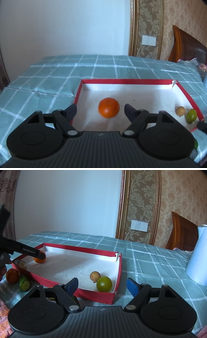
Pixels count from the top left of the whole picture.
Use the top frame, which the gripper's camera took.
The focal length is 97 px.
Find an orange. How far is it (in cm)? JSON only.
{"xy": [108, 109], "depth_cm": 17.0}
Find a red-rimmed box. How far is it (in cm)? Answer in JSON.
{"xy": [124, 81], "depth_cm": 26.4}
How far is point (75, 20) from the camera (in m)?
0.613
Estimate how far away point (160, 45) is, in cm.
78.3
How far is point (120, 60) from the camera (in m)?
0.494
